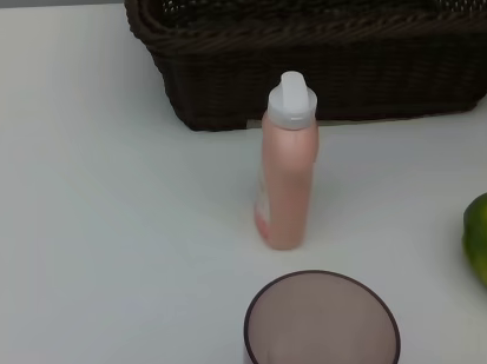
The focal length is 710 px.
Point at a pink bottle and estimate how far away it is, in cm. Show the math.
Pixel: (289, 125)
Endpoints: (262, 158), (314, 163)
Span in the image = √((314 − 262)² + (163 − 158)²) = 52 px
Physical span ≈ 3.1 cm
Distance from the camera = focal length × physical span / span in the image = 710 × 3.1 / 52 = 42.3 cm
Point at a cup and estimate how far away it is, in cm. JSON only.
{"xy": [321, 336], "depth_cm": 36.9}
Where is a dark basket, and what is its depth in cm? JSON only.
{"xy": [397, 25], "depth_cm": 46.6}
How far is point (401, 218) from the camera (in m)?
0.490
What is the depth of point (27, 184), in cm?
50.8
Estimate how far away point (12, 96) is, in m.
0.569
